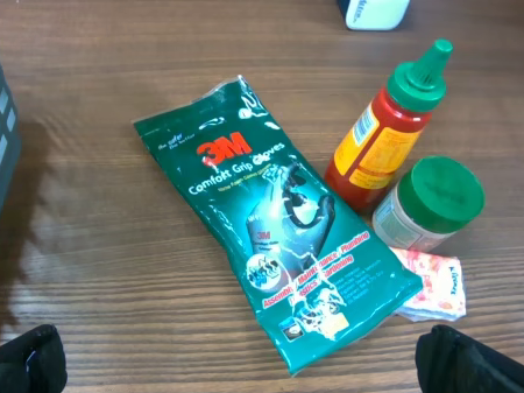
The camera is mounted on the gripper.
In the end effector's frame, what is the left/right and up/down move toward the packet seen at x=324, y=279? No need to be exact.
66 millimetres to the right, 121 millimetres down.
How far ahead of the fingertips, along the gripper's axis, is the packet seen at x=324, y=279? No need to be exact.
About 192 millimetres.
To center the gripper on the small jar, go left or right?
Right.
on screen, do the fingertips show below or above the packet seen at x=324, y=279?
Below.
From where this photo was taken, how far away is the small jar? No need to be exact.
About 308 millimetres.
